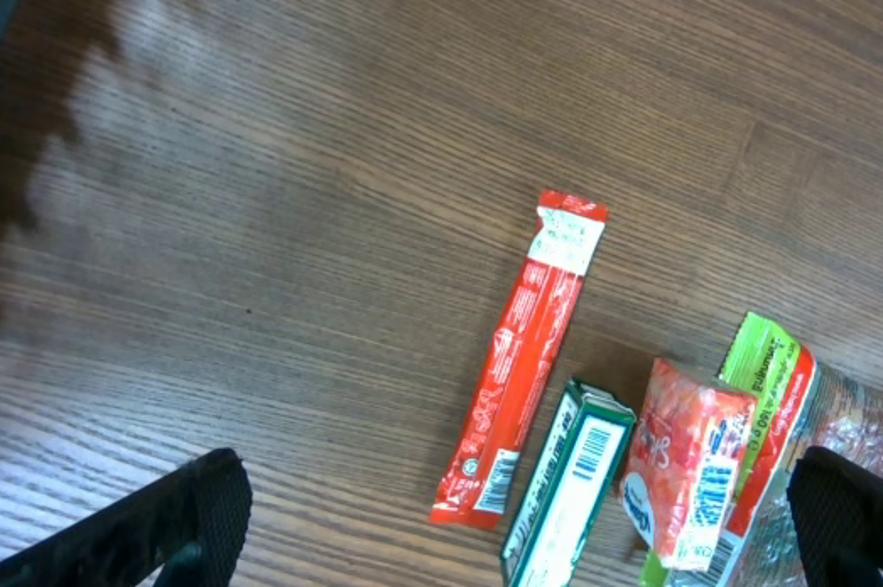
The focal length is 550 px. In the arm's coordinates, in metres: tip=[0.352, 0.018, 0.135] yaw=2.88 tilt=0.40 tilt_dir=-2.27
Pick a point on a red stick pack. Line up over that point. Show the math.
Red stick pack: pixel (524, 350)
Going straight down, the gripper lands at: (460, 328)
Offset right in the picture ≈ 0.027 m
Offset up in the picture ≈ -0.008 m
Picture right, in the arm's axes = (cos(yaw), sin(yaw)) = (cos(2.88), sin(2.88)) = (-0.966, 0.259)
Picture up, in the arm's axes = (-sin(yaw), cos(yaw)) = (-0.259, -0.966)
Move = offset right × picture right + offset up × picture up = 0.027 × (-0.966, 0.259) + (-0.008) × (-0.259, -0.966) = (-0.024, 0.015) m
New position = tip + move = (0.352, 0.018) + (-0.024, 0.015) = (0.328, 0.033) m
Length of the move = √((-0.024)² + 0.015²) = 0.028 m
Lined up already (within 0.02 m)? 0.028 ≥ 0.02, so no
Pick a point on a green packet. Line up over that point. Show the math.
Green packet: pixel (586, 441)
Going straight down, the gripper lands at: (460, 328)
Offset right in the picture ≈ 0.049 m
Offset up in the picture ≈ -0.042 m
Picture right, in the arm's axes = (cos(yaw), sin(yaw)) = (cos(2.88), sin(2.88)) = (-0.966, 0.259)
Picture up, in the arm's axes = (-sin(yaw), cos(yaw)) = (-0.259, -0.966)
Move = offset right × picture right + offset up × picture up = 0.049 × (-0.966, 0.259) + (-0.042) × (-0.259, -0.966) = (-0.036, 0.053) m
New position = tip + move = (0.352, 0.018) + (-0.036, 0.053) = (0.316, 0.071) m
Length of the move = √((-0.036)² + 0.053²) = 0.064 m
Lined up already (within 0.02 m)? 0.064 ≥ 0.02, so no
